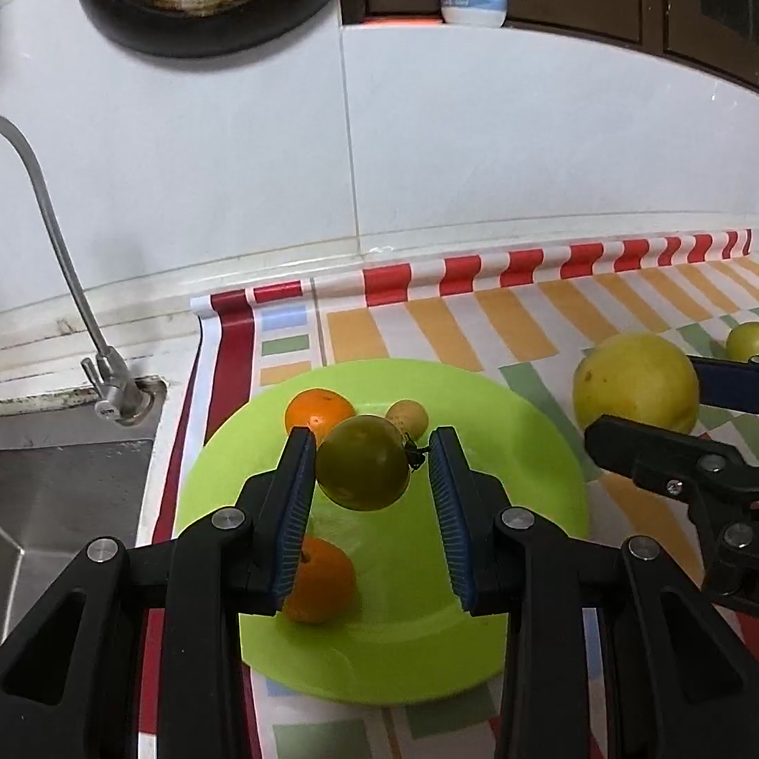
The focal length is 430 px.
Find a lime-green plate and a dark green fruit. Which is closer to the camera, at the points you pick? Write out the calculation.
Lime-green plate: pixel (405, 643), depth ≈ 15.1 cm
Dark green fruit: pixel (363, 471), depth ≈ 11.1 cm
Depths: 11.1 < 15.1
Answer: dark green fruit
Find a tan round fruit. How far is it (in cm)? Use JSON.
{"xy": [638, 377], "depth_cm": 11.8}
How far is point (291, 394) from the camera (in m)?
0.282
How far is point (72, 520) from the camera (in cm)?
23.5
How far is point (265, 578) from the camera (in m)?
0.065
